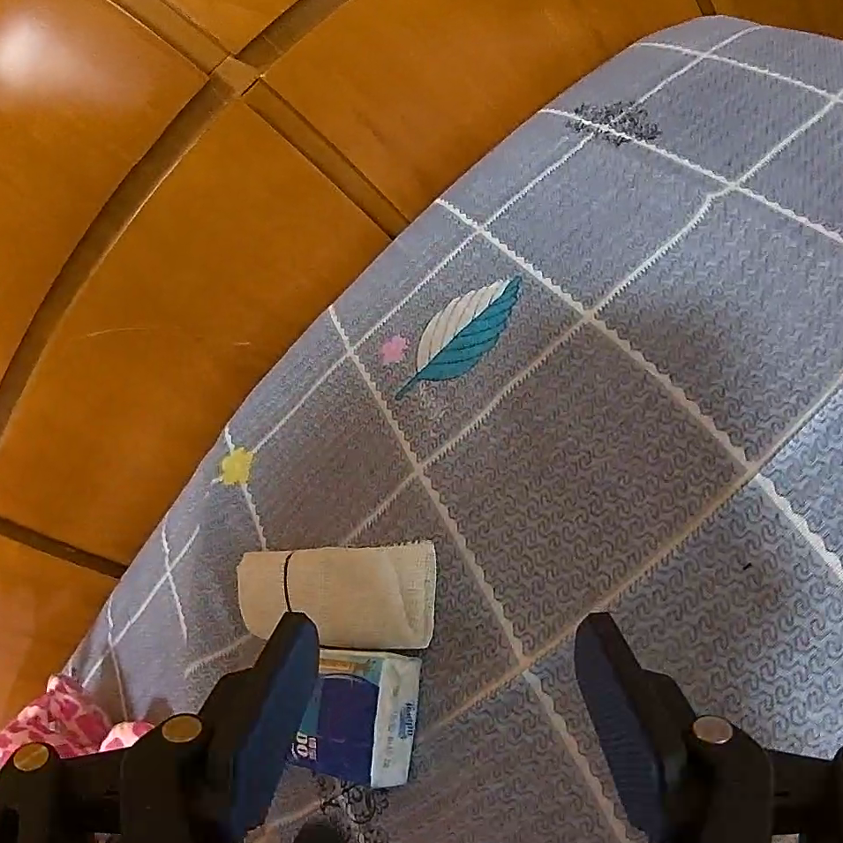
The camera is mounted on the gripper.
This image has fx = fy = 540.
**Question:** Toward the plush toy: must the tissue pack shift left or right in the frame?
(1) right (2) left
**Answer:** (2) left

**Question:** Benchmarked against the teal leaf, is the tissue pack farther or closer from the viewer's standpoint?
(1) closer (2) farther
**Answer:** (1) closer

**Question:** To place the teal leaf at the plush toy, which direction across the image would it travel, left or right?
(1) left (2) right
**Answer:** (1) left

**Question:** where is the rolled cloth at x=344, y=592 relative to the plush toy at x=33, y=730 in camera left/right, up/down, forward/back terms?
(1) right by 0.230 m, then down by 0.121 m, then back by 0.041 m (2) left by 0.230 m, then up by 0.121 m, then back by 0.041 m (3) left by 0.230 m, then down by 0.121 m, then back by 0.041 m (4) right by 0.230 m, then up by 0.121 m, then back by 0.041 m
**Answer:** (4) right by 0.230 m, then up by 0.121 m, then back by 0.041 m

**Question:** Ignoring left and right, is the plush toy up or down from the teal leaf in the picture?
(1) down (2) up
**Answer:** (1) down

